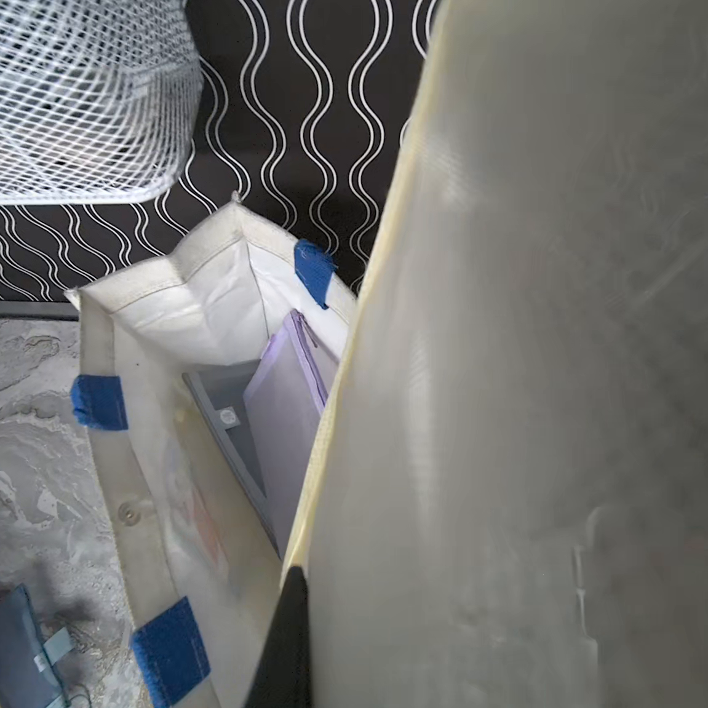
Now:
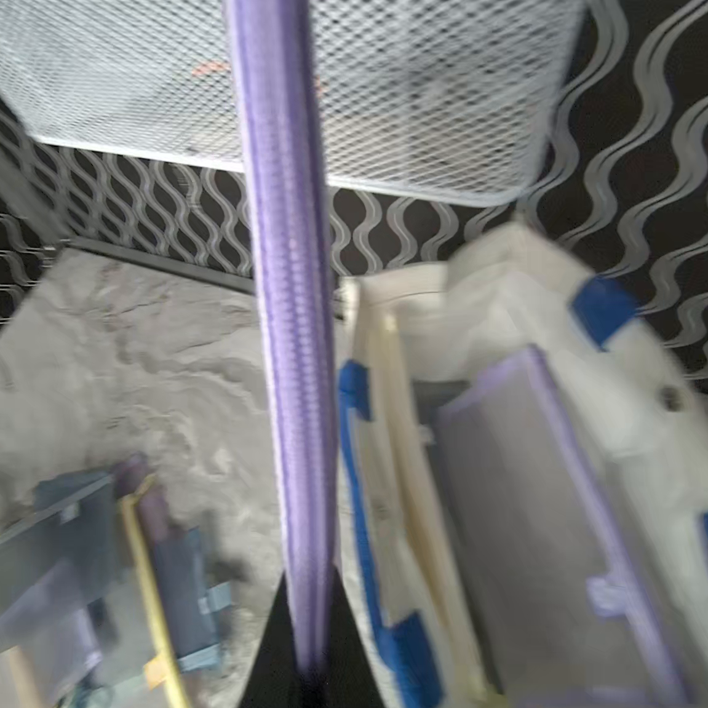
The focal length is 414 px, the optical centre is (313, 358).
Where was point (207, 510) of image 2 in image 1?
[37, 562]
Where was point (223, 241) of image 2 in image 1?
[9, 269]
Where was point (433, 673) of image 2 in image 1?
[199, 653]
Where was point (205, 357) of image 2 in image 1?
[13, 400]
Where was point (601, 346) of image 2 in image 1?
[323, 303]
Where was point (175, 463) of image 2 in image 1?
out of view
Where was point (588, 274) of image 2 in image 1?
[293, 241]
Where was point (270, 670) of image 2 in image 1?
on the gripper
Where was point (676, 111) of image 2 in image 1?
[339, 77]
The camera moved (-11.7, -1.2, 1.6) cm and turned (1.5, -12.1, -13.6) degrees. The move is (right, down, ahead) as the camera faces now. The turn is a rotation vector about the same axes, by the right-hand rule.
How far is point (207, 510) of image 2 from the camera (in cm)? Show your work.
In image 1: (37, 562)
Lens distortion: small, but non-square pixels can throw off triangulation
Depth by eye ≈ 48.9 cm
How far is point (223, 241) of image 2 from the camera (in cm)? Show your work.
In image 1: (9, 269)
Lens distortion: small, but non-square pixels can throw off triangulation
Depth by eye ≈ 61.7 cm
